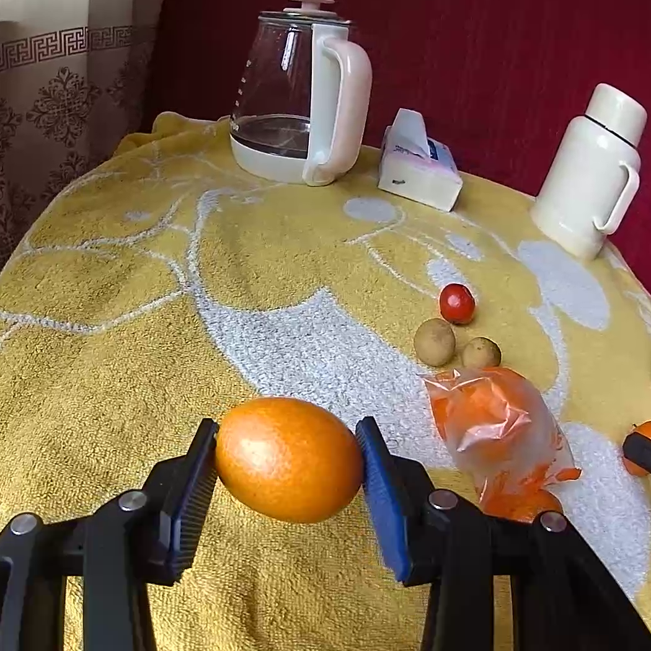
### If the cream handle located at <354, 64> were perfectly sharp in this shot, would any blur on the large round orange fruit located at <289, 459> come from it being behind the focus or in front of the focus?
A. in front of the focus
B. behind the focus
A. in front of the focus

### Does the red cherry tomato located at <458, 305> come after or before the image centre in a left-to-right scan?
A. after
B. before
A. after

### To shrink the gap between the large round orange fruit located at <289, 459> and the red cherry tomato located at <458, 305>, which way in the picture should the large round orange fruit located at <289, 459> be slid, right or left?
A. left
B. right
B. right

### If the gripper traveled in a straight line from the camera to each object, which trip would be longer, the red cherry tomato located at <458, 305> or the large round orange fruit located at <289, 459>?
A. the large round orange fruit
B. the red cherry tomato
B. the red cherry tomato

